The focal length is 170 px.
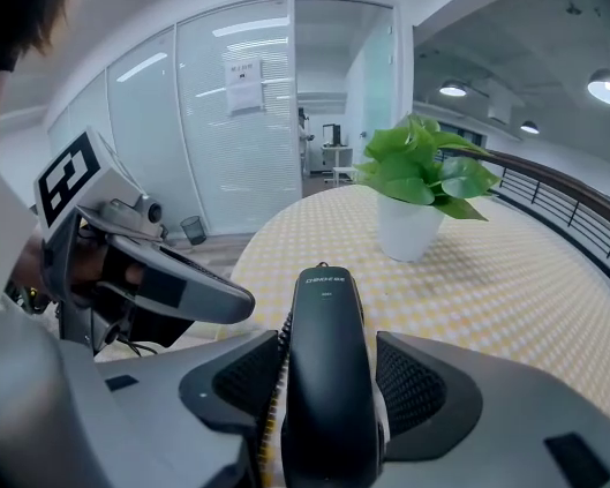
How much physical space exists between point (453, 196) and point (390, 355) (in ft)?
0.577

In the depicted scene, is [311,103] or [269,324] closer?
[269,324]

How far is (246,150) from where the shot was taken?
1508 mm

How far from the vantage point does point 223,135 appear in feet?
4.655

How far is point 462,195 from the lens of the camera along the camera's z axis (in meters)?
0.138

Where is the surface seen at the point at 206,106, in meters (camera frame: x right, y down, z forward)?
(-0.921, -1.249, 1.256)

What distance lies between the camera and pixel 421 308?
16.7 centimetres

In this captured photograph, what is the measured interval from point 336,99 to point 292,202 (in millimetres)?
3378

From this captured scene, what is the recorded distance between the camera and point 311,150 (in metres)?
4.107

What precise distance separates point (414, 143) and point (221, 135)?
180.4 cm

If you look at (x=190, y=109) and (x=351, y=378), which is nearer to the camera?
(x=351, y=378)

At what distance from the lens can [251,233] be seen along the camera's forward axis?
2.006m

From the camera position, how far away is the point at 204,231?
2.019 m

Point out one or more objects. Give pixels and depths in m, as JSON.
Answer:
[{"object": "black handset", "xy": [326, 336], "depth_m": 0.100}, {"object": "white pot", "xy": [407, 232], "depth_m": 0.205}]

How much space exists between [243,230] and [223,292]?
2015 millimetres

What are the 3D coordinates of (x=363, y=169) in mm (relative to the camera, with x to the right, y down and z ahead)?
(70, -92, 195)

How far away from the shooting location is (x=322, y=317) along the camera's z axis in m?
0.114

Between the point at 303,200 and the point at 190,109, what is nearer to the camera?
the point at 303,200
